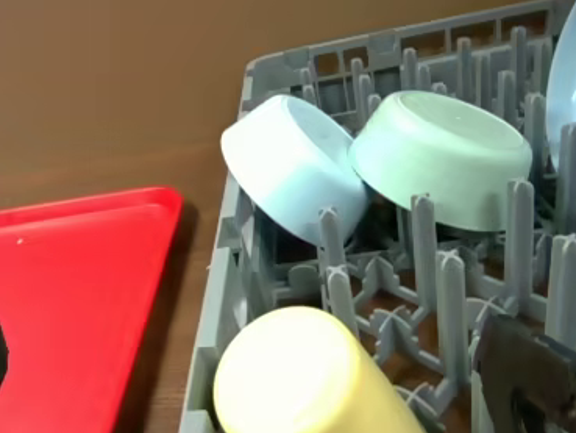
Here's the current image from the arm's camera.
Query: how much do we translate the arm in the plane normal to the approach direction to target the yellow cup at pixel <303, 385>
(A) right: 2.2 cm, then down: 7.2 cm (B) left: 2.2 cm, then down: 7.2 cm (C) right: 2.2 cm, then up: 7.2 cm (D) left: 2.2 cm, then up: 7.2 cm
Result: A
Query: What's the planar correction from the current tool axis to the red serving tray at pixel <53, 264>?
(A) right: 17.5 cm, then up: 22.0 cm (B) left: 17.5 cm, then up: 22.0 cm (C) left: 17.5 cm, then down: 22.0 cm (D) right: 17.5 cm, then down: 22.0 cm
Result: C
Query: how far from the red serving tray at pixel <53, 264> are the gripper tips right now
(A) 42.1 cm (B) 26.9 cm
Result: A
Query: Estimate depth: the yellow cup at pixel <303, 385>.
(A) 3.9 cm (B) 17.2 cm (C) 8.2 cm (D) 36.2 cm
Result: B
